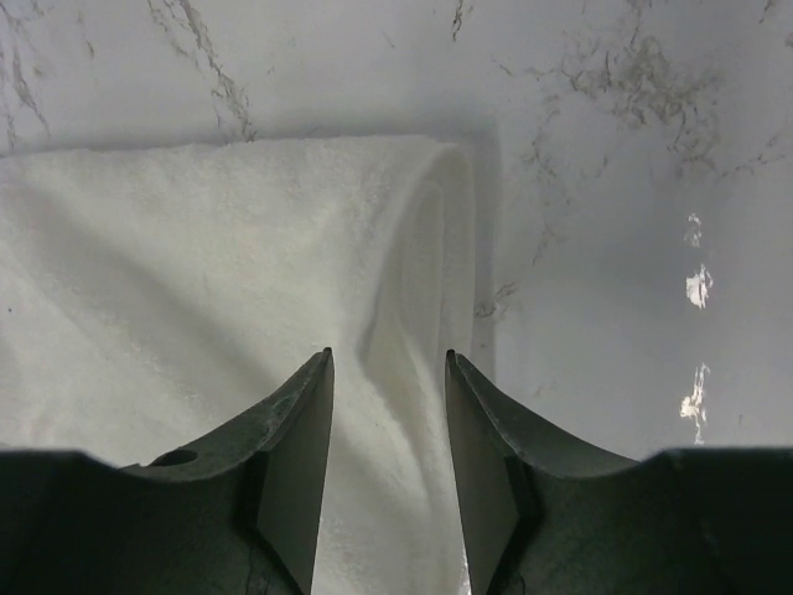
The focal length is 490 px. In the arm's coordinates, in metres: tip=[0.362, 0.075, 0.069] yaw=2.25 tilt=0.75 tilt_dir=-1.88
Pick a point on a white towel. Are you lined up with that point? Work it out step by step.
White towel: pixel (175, 279)
Where the gripper would land, going straight down: (420, 341)
Gap right in the image ≈ -0.132 m
Gap up in the image ≈ 0.008 m
Image right, in the arm's axes = (cos(yaw), sin(yaw)) = (cos(2.25), sin(2.25)) = (-0.628, 0.778)
Image up, in the arm's axes = (-sin(yaw), cos(yaw)) = (-0.778, -0.628)
Move = gap right × image right + gap up × image up = -0.132 × (-0.628, 0.778) + 0.008 × (-0.778, -0.628) = (0.077, -0.108) m
Goal = tip + move = (0.362, 0.075) + (0.077, -0.108) = (0.439, -0.033) m
Distance to move = √(0.077² + (-0.108)²) = 0.133 m
Lined up (within 0.02 m)? 0.133 ≥ 0.02, so no
